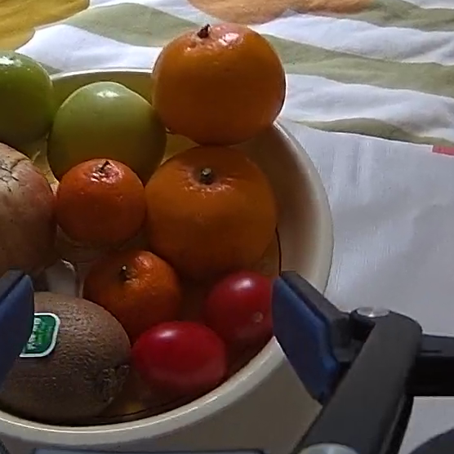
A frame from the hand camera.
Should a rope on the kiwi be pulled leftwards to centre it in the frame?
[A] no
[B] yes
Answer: [A]
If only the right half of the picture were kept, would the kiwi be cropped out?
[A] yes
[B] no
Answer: [A]
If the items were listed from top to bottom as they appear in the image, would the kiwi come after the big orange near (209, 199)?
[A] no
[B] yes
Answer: [B]
